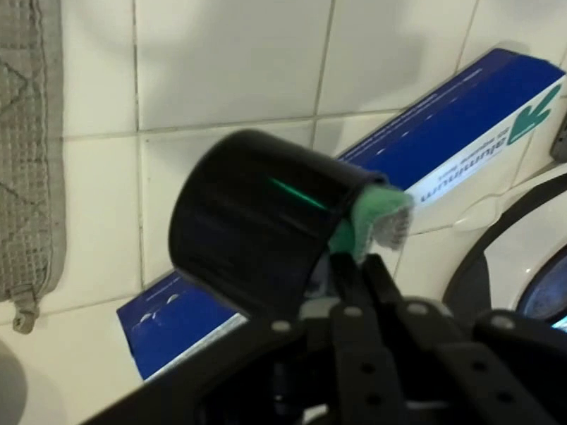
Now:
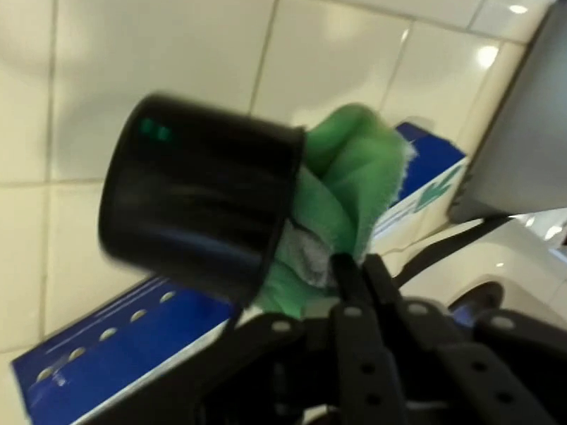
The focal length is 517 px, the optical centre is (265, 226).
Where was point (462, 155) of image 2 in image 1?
[563, 73]
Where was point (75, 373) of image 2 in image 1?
[170, 317]
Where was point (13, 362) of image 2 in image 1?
[118, 310]
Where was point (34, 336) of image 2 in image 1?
[135, 285]
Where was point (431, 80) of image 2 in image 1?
[522, 2]
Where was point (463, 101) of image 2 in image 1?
[560, 24]
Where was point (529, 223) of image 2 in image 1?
out of view
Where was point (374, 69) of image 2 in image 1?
out of view
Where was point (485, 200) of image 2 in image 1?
out of view
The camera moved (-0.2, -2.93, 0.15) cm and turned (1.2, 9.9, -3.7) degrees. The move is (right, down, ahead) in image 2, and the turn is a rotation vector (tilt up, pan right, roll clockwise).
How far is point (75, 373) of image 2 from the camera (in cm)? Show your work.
Match in image 1: (170, 317)
Lens distortion: small
Without the rotation = (170, 317) rotated by (-1.2, -9.9, 3.7) degrees = (67, 323)
Parallax in y = 323 - 373 = -50 px
Pixels from centre = 323 - 226 = 97 px
Depth = (focal length × move down - pixels from centre × move ahead) / parallax = (517 × (-2.93) - 97 × 0.15) / (-50) = (-1514.81 - 14.55) / (-50) = -1529.36 / (-50) = 30.6 cm
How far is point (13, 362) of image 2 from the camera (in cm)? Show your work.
Match in image 1: (118, 310)
Lens distortion: small
Without the rotation = (118, 310) rotated by (-1.2, -9.9, 3.7) degrees = (9, 314)
Parallax in y = 314 - 362 = -48 px
Pixels from centre = 314 - 226 = 88 px
Depth = (focal length × move down - pixels from centre × move ahead) / parallax = (517 × (-2.93) - 88 × 0.15) / (-48) = (-1514.81 - 13.2) / (-48) = -1528.01 / (-48) = 31.8 cm
